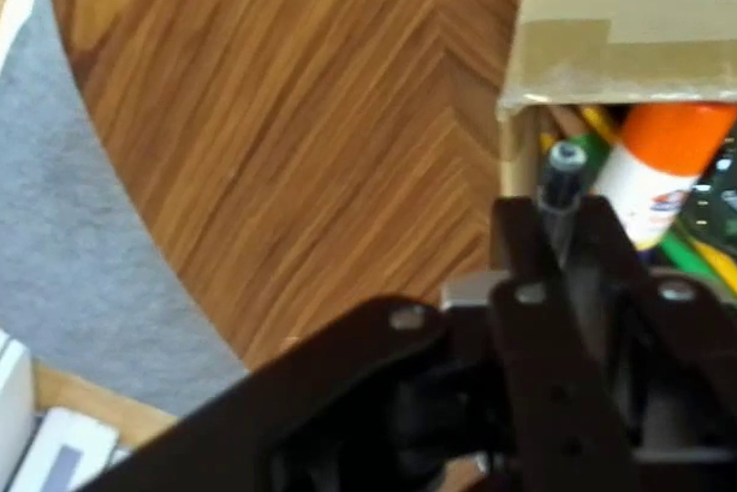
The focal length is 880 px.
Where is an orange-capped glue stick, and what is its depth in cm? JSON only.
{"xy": [673, 130], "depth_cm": 25.1}
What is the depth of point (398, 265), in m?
0.441
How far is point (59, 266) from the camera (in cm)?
114.8
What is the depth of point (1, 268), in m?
1.178
